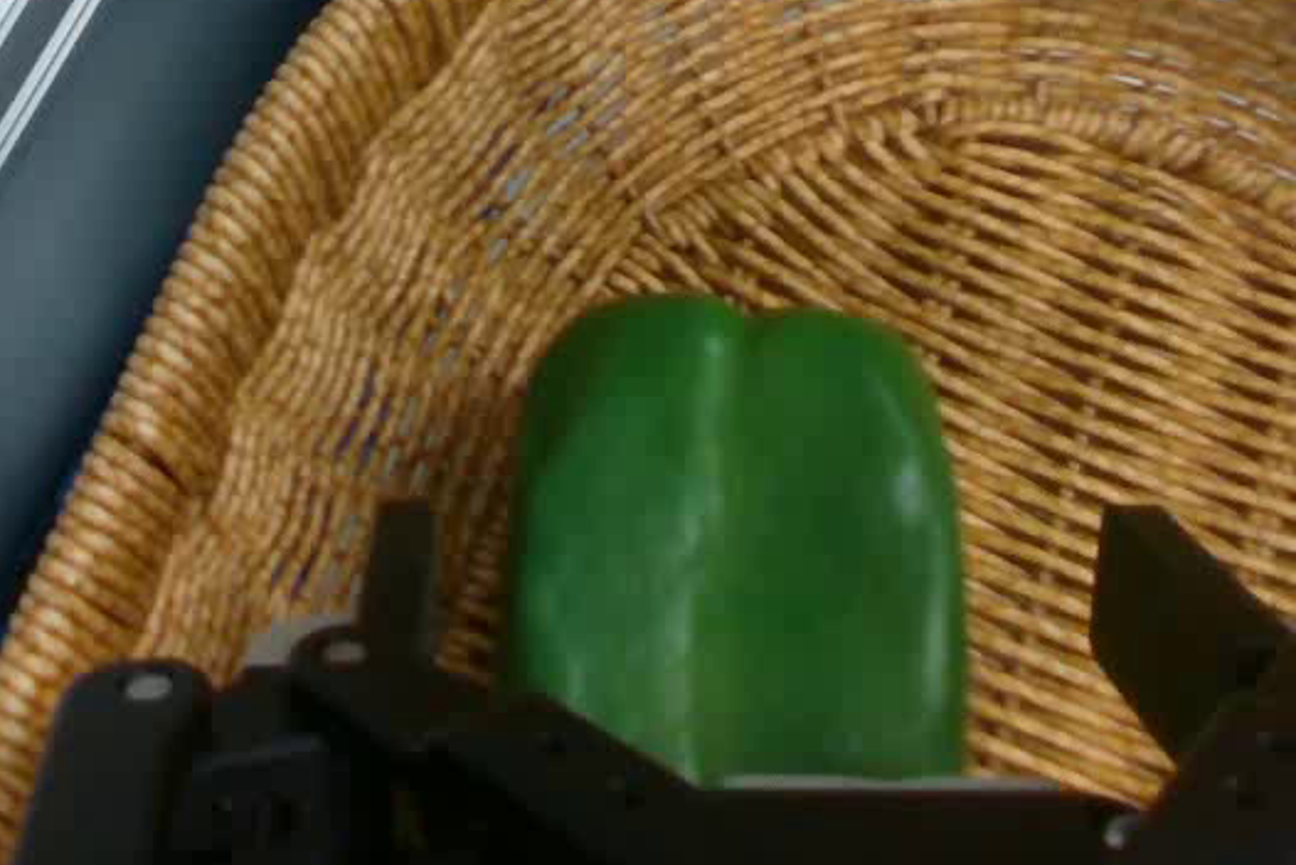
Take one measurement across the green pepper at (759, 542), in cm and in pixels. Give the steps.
Physical span ≈ 6.1 cm
Edges: (508, 542), (962, 542)
Span in the image = 962 − 508 = 454 px
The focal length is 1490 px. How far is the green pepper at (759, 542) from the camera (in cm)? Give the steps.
Distance from the camera = focal length × physical span ÷ span in the image = 1490 × 6.1 ÷ 454 = 20.0 cm
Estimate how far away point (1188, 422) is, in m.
0.262
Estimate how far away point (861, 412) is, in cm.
20.4
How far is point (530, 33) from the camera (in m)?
0.250
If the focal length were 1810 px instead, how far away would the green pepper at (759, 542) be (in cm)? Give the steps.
Distance from the camera = focal length × physical span ÷ span in the image = 1810 × 6.1 ÷ 454 = 24.3 cm
